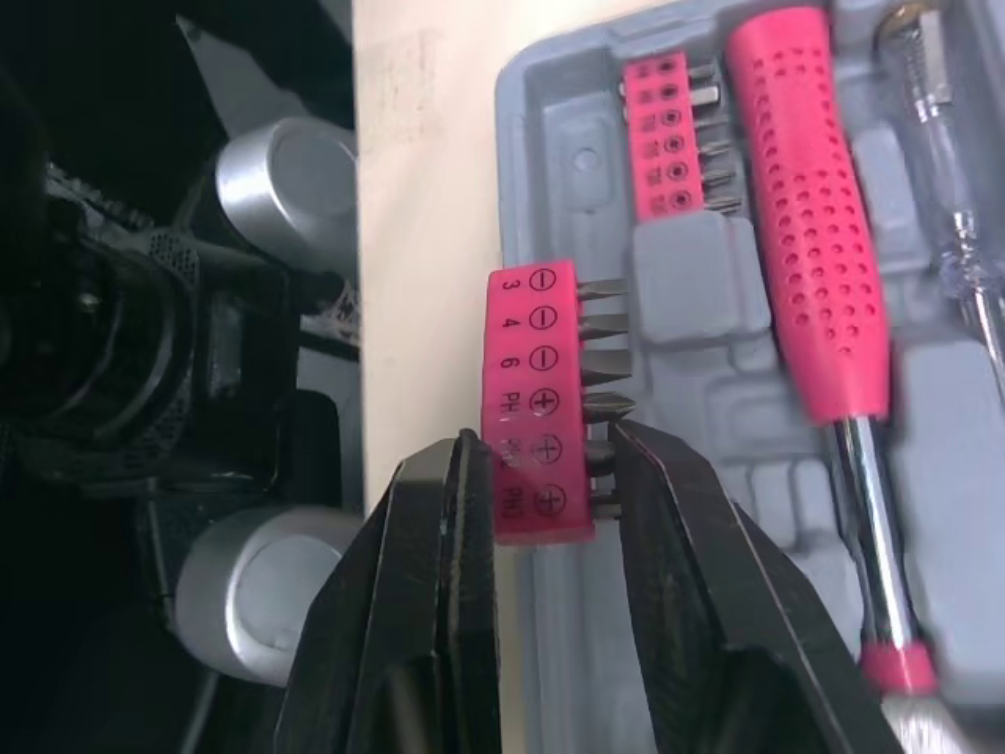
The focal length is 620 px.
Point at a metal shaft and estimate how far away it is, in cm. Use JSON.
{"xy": [867, 511], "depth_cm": 12.1}
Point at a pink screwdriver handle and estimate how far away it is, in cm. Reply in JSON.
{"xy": [825, 286], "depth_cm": 12.9}
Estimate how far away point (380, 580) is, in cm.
6.3
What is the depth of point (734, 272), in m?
0.136
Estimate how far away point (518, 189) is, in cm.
15.4
